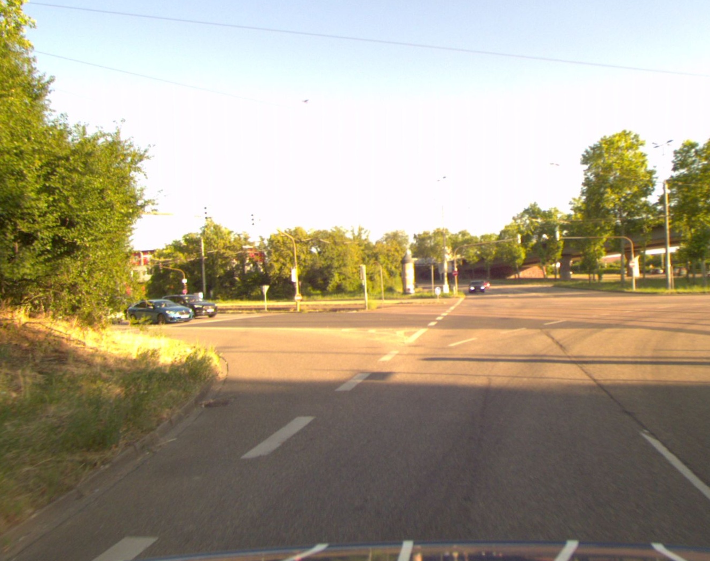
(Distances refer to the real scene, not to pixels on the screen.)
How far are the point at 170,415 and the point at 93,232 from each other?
4574mm

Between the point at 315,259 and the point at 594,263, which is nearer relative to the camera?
the point at 594,263

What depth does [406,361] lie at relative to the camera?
10978 millimetres

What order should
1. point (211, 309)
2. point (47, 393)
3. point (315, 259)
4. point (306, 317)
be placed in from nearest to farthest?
point (47, 393) < point (306, 317) < point (211, 309) < point (315, 259)

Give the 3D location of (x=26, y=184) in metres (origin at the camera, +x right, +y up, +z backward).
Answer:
(-4.81, 1.40, -7.95)

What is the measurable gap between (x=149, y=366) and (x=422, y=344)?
6.91 meters

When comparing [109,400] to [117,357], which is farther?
[117,357]

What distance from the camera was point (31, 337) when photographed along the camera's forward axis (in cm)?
1100

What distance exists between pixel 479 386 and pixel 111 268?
393 inches

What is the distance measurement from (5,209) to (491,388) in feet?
24.7

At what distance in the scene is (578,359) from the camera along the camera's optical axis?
919 centimetres

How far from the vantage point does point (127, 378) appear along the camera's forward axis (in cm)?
894

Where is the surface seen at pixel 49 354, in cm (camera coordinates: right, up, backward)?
(-561, -140, -978)

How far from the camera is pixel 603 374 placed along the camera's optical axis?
25.0 feet

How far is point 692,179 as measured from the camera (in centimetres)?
4778

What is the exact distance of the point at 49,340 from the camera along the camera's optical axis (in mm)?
10898

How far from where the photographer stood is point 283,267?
80854 mm

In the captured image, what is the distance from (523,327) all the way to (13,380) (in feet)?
44.1

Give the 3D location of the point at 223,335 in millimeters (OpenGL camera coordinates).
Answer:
(-5162, -2284, -20425)

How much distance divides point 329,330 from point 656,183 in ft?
153

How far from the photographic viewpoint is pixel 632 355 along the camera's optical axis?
29.7ft

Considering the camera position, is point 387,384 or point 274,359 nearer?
point 387,384

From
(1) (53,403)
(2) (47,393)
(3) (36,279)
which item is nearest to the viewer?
(1) (53,403)
